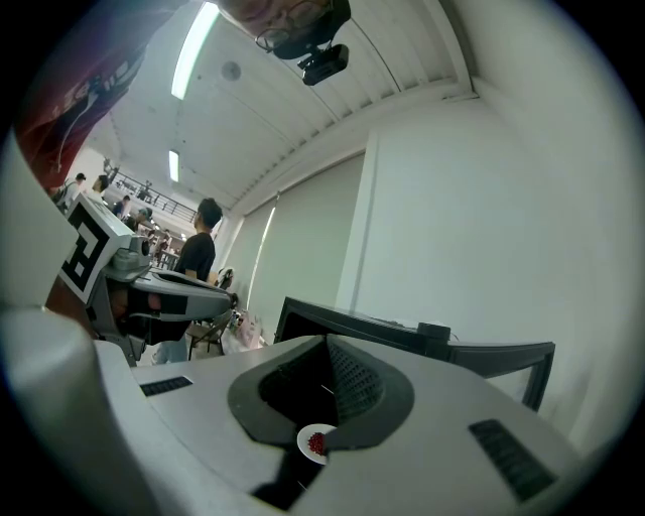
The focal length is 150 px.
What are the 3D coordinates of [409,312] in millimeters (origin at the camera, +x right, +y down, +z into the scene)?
(367, 235, 586)

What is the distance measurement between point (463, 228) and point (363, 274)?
21.68 inches

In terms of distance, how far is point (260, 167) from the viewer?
2296 millimetres

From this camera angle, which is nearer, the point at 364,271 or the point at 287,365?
the point at 287,365

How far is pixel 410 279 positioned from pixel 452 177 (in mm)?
666

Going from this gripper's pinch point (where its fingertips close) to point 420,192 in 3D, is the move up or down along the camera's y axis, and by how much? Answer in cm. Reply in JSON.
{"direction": "up", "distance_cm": 44.2}

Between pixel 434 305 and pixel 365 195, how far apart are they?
32.85 inches

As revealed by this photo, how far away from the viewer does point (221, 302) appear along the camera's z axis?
0.15 metres

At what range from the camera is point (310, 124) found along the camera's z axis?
162.3cm

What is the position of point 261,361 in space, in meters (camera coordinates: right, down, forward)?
(-0.030, 0.050, 0.062)

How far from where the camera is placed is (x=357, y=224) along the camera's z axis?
967 millimetres

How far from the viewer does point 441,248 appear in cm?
59.9

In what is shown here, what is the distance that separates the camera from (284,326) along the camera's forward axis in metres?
0.41

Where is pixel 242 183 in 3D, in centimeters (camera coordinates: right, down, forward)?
(-163.2, -148.8, 264.1)

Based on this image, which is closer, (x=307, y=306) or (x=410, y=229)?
(x=307, y=306)

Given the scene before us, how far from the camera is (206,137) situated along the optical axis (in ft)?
5.40

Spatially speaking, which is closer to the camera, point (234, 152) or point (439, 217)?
point (439, 217)

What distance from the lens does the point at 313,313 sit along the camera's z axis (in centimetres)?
36.3

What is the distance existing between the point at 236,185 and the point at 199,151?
98.0 cm

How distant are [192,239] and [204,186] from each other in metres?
2.61

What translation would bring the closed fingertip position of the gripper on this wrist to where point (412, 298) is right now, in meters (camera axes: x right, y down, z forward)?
(0.394, 0.124, 0.495)

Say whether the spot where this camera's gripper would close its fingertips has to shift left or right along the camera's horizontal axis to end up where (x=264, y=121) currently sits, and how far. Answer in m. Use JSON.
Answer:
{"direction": "left", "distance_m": 0.799}

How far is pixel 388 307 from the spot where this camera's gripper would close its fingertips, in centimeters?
64.8

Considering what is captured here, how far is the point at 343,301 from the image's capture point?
31.11 inches

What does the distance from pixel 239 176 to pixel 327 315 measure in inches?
124.84

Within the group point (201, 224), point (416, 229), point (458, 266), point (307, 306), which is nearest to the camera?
point (307, 306)

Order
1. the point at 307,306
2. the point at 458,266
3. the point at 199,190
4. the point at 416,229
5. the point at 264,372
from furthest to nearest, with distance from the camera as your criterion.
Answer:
the point at 199,190 → the point at 416,229 → the point at 458,266 → the point at 307,306 → the point at 264,372
